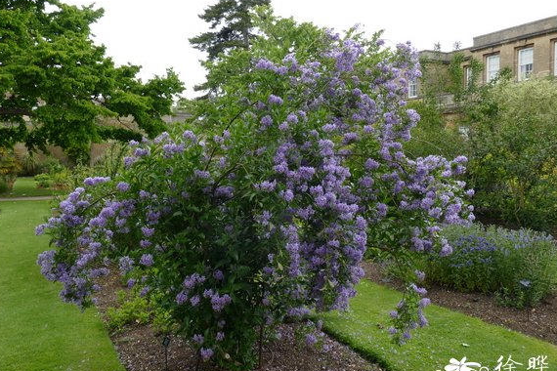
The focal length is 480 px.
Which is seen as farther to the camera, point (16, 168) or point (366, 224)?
point (16, 168)

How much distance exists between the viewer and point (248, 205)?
10.3ft

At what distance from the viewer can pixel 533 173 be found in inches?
419

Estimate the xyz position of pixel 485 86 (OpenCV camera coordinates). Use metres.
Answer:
(6.81, -3.27, 15.56)

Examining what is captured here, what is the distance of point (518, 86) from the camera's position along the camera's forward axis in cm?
1816

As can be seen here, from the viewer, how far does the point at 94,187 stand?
3.39m

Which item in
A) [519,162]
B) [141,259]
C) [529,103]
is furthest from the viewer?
[529,103]

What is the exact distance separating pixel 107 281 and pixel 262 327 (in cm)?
439

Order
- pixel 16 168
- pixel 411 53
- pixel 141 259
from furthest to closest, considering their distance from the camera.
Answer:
pixel 16 168, pixel 411 53, pixel 141 259

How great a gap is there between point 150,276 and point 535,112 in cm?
1593

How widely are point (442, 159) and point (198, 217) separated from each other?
1.75 m

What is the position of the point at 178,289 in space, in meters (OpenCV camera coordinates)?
(-0.67, 0.70, 3.26)

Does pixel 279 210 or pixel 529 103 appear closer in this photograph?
pixel 279 210

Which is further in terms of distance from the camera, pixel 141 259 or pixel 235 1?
pixel 235 1

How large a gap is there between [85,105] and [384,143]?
1527cm

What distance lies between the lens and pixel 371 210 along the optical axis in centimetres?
331

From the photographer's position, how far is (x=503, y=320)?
219 inches

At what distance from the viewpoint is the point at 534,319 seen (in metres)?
5.53

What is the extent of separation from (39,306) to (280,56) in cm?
478

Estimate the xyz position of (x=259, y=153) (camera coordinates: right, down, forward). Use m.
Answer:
(-0.11, -0.19, 2.92)

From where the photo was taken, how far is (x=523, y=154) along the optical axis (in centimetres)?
1076

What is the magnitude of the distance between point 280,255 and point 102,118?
21471 millimetres

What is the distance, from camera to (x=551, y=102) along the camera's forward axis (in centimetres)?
1679
